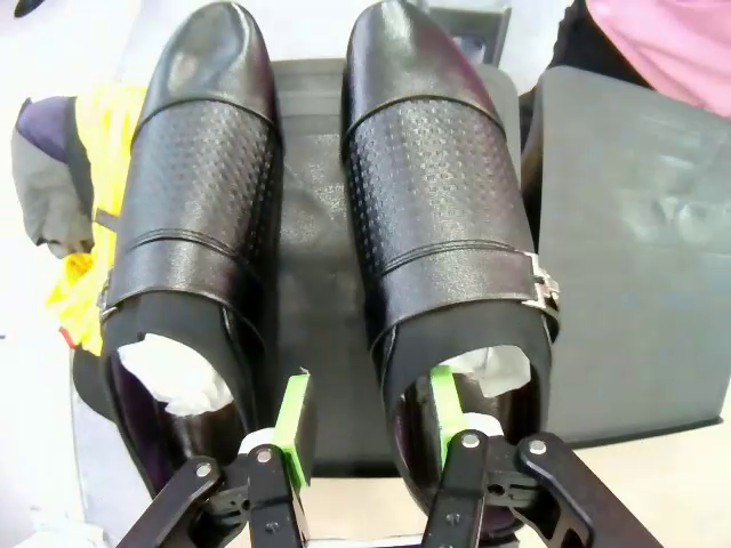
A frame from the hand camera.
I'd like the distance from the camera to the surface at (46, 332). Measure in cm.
115.8 centimeters

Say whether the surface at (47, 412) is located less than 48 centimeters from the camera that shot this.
no

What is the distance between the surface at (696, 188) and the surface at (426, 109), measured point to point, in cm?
21.5 centimeters

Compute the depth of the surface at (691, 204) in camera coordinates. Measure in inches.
8.9 inches

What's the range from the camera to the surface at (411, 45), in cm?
17.7 centimeters

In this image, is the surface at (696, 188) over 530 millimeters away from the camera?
no

